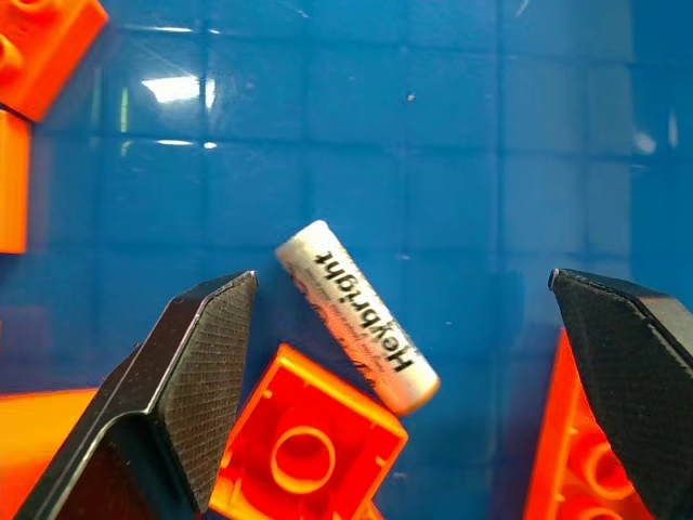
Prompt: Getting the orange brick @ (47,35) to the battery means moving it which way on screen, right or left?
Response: right

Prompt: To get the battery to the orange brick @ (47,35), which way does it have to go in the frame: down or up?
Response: up

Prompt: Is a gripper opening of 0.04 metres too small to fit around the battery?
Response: No

